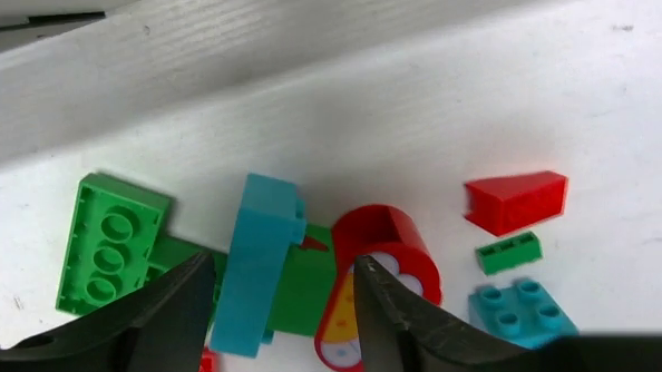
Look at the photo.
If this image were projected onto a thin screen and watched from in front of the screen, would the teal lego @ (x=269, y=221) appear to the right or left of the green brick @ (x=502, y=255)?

Left.

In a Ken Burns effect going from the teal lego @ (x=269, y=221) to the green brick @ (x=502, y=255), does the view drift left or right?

Right.

